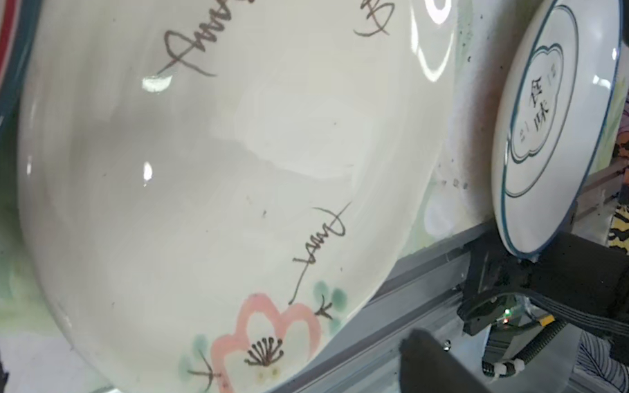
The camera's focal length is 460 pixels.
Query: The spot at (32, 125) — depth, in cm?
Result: The camera is 9.2 cm from the spot at (32, 125).
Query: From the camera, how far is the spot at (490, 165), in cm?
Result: Its depth is about 36.3 cm.
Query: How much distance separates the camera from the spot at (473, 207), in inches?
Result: 14.2 in from the camera.
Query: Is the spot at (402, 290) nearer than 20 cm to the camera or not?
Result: Nope
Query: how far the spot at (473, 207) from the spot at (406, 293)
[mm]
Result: About 81 mm apart.
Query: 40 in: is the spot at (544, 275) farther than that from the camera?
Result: Nope
